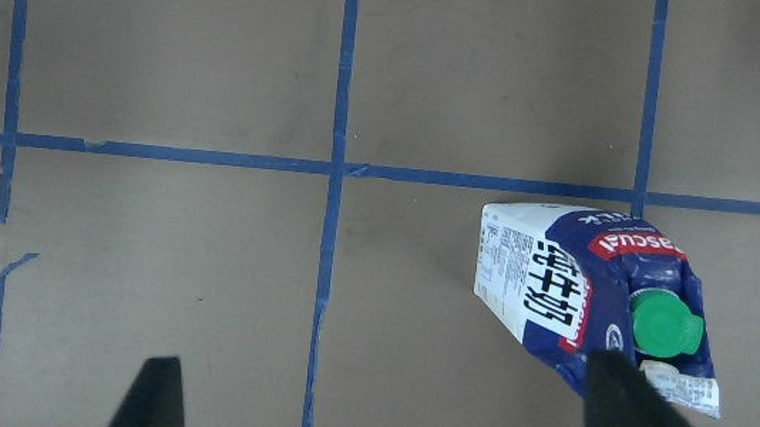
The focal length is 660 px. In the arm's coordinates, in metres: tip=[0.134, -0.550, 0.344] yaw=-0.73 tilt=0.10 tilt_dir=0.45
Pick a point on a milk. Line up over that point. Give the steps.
Milk: pixel (591, 301)
Where the gripper would land: (331, 204)
Offset right in the picture ≈ 0.136 m
Offset up in the picture ≈ -0.038 m
Picture right, in the arm's axes = (cos(yaw), sin(yaw)) = (cos(-0.73), sin(-0.73)) = (0.745, -0.667)
Picture up, in the arm's axes = (-sin(yaw), cos(yaw)) = (0.667, 0.745)
Move = offset right × picture right + offset up × picture up = 0.136 × (0.745, -0.667) + (-0.038) × (0.667, 0.745) = (0.076, -0.119) m
Target = tip + move = (0.134, -0.550) + (0.076, -0.119) = (0.210, -0.669) m
Length of the move = √(0.076² + (-0.119)²) = 0.141 m
Lined up already (within 0.02 m)? 0.141 ≥ 0.02, so no
